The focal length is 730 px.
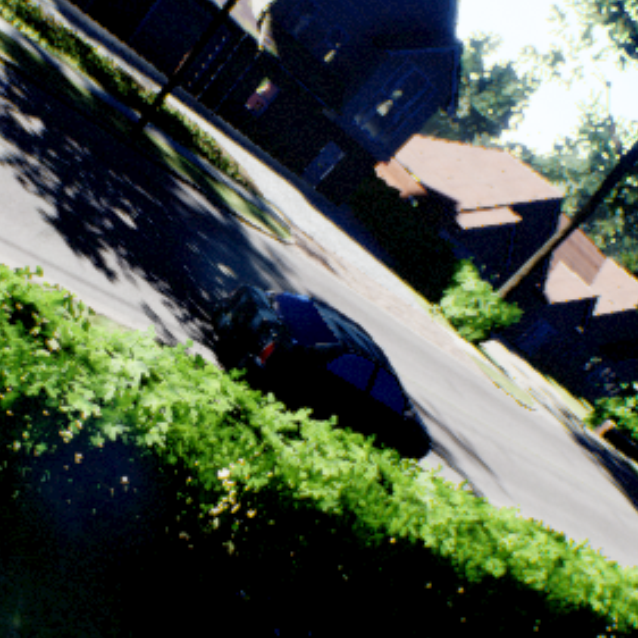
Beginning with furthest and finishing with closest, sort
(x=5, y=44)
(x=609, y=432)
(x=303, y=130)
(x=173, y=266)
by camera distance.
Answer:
(x=609, y=432) → (x=303, y=130) → (x=5, y=44) → (x=173, y=266)

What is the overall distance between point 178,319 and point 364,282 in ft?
50.7

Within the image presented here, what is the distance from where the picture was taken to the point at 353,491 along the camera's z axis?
677 cm

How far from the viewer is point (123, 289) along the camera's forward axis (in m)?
10.9

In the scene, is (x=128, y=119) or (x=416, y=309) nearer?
(x=128, y=119)

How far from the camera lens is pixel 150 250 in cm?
1313

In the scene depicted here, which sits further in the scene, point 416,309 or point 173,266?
point 416,309

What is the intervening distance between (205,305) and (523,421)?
18.7 m

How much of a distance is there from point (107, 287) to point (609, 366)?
167ft

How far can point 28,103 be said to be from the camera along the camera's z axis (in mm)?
14426

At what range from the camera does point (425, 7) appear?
34.1 meters

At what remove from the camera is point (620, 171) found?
32.8 meters

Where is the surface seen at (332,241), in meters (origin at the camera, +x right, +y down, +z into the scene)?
(0.26, -2.94, 28.95)

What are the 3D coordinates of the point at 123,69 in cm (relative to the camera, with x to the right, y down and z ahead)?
(-695, -872, 2501)

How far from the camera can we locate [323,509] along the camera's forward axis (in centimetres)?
647

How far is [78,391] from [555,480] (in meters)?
22.0

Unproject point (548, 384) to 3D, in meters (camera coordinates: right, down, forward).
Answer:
(12.67, 3.94, 45.36)

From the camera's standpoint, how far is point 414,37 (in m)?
34.0

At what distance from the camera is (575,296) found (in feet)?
160

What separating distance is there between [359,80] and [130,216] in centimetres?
2276

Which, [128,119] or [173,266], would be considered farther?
[128,119]

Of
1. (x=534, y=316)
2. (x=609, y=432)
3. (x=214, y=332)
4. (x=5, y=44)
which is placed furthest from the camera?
(x=534, y=316)

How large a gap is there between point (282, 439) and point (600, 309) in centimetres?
4946
